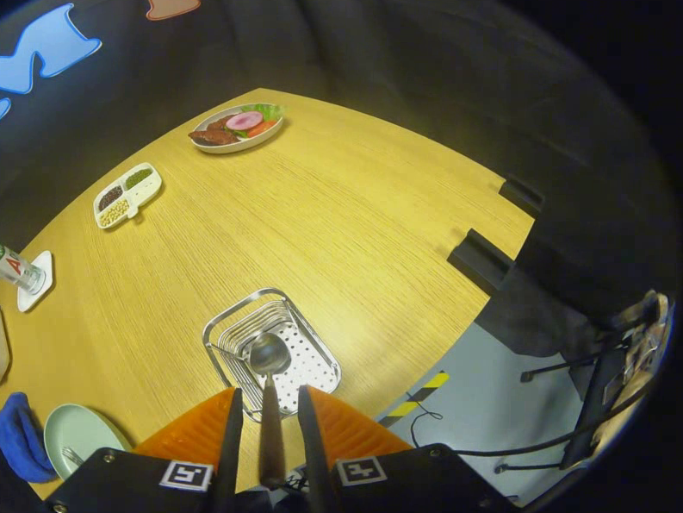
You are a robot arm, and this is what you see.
Depth check: which is nearer the camera, the spoon @ (268, 369) or the white coaster @ (41, 292)? Format: JSON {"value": "spoon"}
Need to know the nearer one: the round green plate @ (78, 432) or the spot at pixel (324, 408). Format: JSON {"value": "spot at pixel (324, 408)"}
Camera distance of the spot at pixel (278, 226), in centimetres? Format: JSON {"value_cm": 37.2}
Looking at this photo, what's the depth of the spot at pixel (185, 159), in centimetres? Format: JSON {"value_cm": 49.1}
Based on this photo, what's the distance between the white coaster @ (41, 292) and the spoon @ (268, 369), in centimetres? Format: JSON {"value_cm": 50.6}
Distance from the round green plate @ (78, 432) to the spot at pixel (185, 159), in centimetres? Format: JSON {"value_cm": 60.1}
